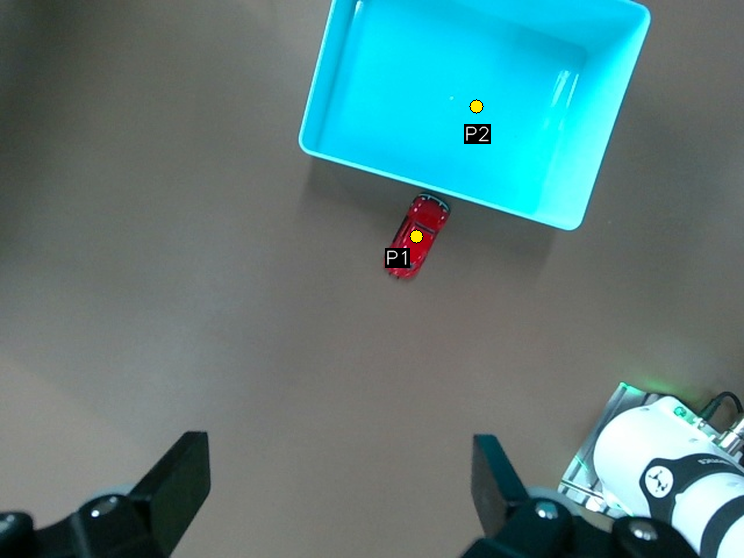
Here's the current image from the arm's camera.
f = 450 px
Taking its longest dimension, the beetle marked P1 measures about 10.2 centimeters.
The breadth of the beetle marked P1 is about 4.3 centimeters.
